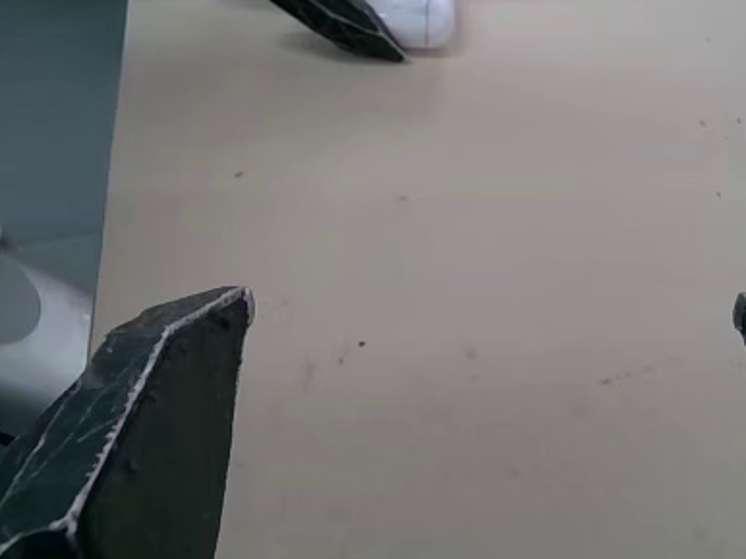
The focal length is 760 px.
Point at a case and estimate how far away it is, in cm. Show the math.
Pixel: (410, 6)
Edge pixels: (372, 9), (455, 9)
Apparent size = 455 - 372 = 83 px
Actual size: about 3.9 cm
Distance from the camera = focal length * actual size / apparent size = 760 * 3.9 / 83 = 35.7 cm
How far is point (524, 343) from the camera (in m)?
0.26
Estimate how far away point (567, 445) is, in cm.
24.0
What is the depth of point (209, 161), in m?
0.30
